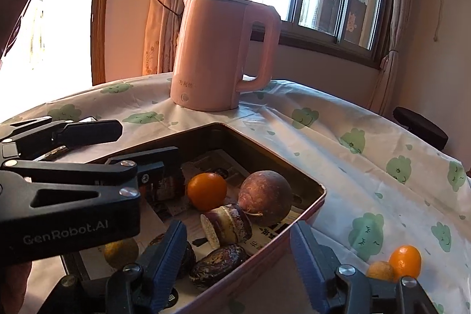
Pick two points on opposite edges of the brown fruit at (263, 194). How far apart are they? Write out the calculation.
True size ≈ 4.5 cm
Edges: (249, 175), (282, 219)
Size in pixels = √((282 − 249)² + (219 − 175)²) = 55 px
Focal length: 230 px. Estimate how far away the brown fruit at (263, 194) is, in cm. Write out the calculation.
Depth = focal length × true size / size in pixels = 230 × 4.5 / 55 = 18.8 cm
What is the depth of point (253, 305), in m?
0.137
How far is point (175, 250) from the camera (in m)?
0.095
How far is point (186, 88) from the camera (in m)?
0.376
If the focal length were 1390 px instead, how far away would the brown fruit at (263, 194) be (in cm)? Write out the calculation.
Depth = focal length × true size / size in pixels = 1390 × 4.5 / 55 = 113.7 cm
